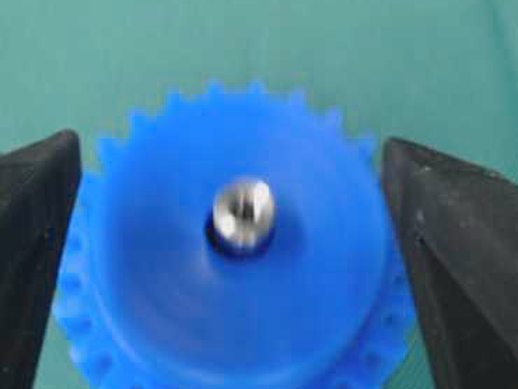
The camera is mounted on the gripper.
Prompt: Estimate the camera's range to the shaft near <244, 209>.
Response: 175 millimeters.

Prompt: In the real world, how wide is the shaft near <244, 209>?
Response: 12 millimeters.

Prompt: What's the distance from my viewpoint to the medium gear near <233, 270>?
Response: 175 millimeters.

